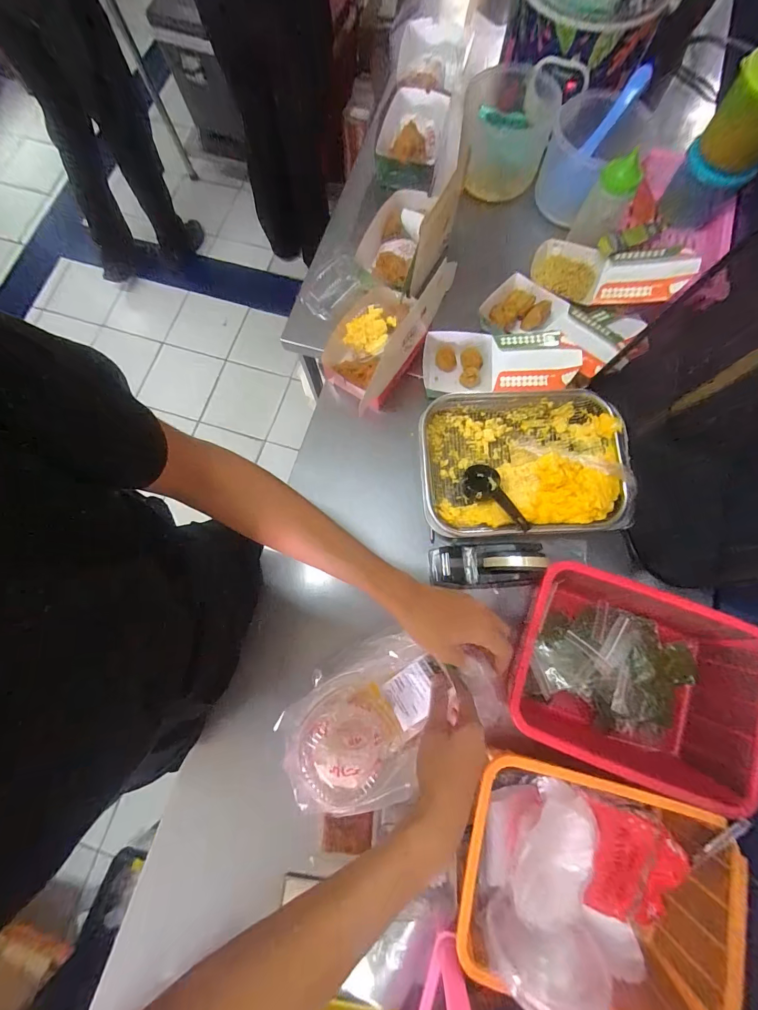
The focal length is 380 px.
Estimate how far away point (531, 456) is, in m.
0.540
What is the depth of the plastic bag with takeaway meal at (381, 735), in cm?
45.9
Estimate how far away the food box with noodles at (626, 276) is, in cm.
65.4
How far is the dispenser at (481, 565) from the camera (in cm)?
55.4
